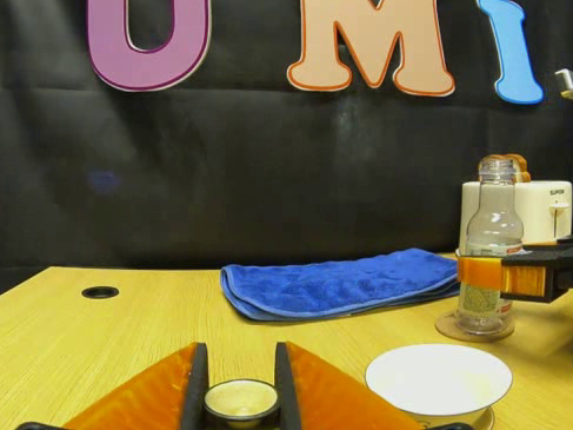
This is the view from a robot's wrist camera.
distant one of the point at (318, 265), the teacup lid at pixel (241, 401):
The point at (318, 265)
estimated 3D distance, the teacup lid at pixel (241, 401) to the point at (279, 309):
30.3 centimetres
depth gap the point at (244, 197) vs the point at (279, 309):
20.4 centimetres
